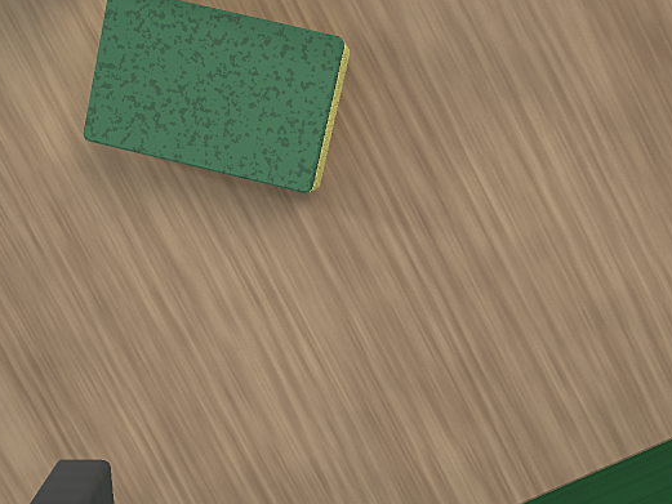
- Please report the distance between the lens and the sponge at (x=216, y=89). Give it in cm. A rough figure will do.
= 32
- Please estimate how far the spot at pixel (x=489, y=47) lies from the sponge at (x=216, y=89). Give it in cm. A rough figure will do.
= 13
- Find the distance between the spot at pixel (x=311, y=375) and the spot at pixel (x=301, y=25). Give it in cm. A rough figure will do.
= 18
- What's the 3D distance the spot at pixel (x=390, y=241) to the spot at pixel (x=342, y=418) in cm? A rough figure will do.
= 10
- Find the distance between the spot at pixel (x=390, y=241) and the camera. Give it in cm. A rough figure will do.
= 34
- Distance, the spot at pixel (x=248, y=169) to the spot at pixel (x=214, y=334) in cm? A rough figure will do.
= 10
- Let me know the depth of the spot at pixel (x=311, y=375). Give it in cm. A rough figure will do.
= 36
